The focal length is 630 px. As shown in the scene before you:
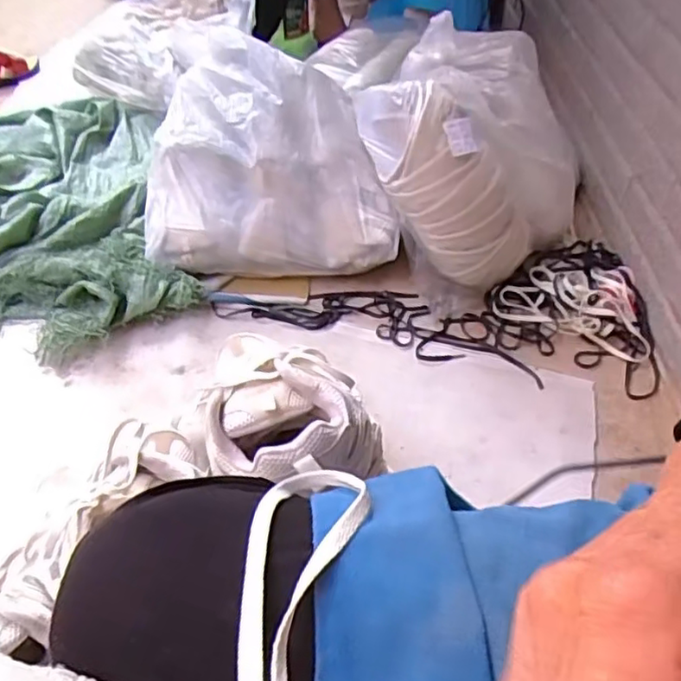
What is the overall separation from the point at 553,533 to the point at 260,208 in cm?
80.4

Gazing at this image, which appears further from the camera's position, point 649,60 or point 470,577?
point 649,60

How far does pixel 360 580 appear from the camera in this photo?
257 millimetres

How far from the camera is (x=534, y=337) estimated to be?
983 millimetres

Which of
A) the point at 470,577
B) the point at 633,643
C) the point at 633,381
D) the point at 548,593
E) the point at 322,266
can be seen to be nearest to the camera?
the point at 633,643

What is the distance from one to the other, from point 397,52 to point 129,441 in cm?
109.4

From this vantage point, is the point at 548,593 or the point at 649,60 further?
the point at 649,60

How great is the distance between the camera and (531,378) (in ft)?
3.014

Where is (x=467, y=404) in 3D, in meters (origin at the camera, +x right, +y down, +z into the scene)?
(0.177, 0.089, 0.881)

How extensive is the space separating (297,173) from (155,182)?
24.4 cm

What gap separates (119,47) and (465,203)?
3.340ft

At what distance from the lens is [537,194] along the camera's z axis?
100.8 centimetres

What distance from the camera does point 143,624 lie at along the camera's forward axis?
9.55 inches

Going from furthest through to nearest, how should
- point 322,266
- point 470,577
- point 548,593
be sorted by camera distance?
1. point 322,266
2. point 470,577
3. point 548,593

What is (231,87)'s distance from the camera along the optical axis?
1.062m

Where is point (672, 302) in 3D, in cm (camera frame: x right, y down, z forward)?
(47.3, -5.3, 90.2)

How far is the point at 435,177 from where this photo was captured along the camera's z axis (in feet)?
3.027

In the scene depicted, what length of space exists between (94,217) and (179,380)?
15.27 inches

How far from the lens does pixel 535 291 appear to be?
1.049 m

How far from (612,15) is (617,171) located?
34.0 cm

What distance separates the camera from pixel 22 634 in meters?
0.498

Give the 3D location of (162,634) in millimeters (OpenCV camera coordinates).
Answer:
(-68, 113, 243)

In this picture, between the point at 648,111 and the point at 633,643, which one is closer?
the point at 633,643
